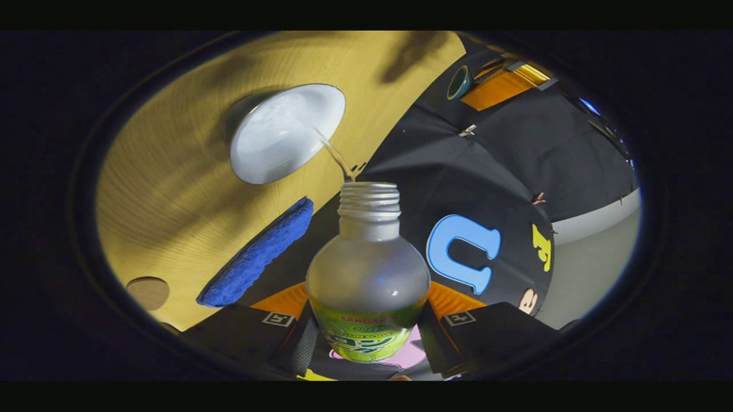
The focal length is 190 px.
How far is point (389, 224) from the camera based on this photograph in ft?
0.291

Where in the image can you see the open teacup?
[283,134]

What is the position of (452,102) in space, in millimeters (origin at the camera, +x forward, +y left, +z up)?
(513, -321, 465)

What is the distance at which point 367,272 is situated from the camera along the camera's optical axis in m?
0.078

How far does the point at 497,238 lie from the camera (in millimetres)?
530

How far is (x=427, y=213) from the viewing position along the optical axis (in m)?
0.563

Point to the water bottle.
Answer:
[367, 274]

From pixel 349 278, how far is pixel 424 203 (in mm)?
531

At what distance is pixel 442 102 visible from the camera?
0.523m

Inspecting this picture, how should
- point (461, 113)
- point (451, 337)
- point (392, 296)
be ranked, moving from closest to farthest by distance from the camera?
point (451, 337) < point (392, 296) < point (461, 113)

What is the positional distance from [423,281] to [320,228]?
0.468 m

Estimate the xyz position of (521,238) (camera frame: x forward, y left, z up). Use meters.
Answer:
(0.536, -0.627, -0.129)

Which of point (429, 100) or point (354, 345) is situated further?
point (429, 100)

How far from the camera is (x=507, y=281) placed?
490mm

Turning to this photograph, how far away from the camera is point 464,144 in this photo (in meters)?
0.503

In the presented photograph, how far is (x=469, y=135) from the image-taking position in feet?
1.631

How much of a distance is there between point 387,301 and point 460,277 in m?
0.538

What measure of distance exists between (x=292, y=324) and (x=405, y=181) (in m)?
0.570

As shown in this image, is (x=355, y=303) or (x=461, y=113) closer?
(x=355, y=303)
